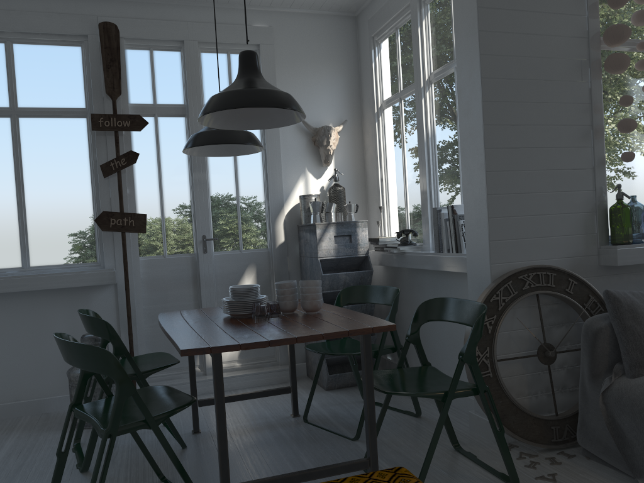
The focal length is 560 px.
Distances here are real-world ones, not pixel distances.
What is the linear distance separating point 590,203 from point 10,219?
467cm

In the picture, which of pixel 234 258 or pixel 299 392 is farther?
pixel 234 258

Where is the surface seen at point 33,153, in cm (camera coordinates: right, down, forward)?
(-254, -87, 491)

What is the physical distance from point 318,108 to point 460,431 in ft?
11.1

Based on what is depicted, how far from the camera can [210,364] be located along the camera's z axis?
5.34m

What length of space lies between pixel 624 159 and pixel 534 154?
2.16ft

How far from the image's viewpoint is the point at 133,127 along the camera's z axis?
4970 millimetres

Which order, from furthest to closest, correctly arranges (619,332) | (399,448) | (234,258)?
(234,258) → (399,448) → (619,332)

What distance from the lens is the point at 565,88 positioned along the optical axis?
3742 mm

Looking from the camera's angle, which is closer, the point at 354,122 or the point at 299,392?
the point at 299,392

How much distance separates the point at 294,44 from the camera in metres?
5.57

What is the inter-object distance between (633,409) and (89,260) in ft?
14.3

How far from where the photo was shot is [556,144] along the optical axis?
3.72m

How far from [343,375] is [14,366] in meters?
2.86

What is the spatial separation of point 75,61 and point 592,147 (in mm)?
4348

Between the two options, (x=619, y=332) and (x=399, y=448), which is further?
(x=399, y=448)

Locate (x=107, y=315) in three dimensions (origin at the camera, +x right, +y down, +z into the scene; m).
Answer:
(-1.95, 0.58, 5.05)

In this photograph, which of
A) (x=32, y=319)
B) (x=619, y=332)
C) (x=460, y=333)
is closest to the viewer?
(x=619, y=332)

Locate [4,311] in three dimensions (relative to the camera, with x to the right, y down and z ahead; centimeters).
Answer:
(-273, 52, 479)

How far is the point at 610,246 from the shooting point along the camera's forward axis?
3.75 m

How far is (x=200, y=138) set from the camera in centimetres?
422

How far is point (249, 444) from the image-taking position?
3851 mm

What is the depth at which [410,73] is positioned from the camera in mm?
4906
